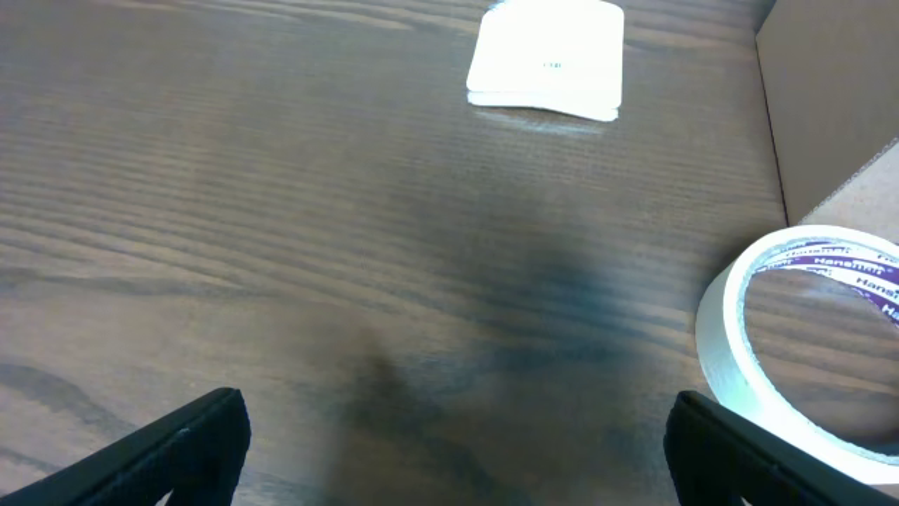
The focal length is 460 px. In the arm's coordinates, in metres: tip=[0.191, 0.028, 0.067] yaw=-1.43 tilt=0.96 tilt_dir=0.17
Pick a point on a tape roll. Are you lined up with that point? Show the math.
Tape roll: at (835, 252)
Spot straight below the gripper: (456, 453)
Gap right in the image ≈ 0.149 m
Gap up in the image ≈ 0.071 m
Image right, in the arm's axes = (cos(yaw), sin(yaw)) = (cos(-1.43), sin(-1.43)) = (0.140, -0.990)
Image up, in the arm's axes = (-sin(yaw), cos(yaw)) = (0.990, 0.140)
Move = gap right · image right + gap up · image up = 0.149 · (0.140, -0.990) + 0.071 · (0.990, 0.140) = (0.091, -0.138) m
Target = tip + move = (0.191, 0.028) + (0.091, -0.138) = (0.282, -0.110) m
Distance to move = √(0.091² + (-0.138)²) = 0.165 m
Lined up (within 0.02 m)? 0.165 ≥ 0.02, so no
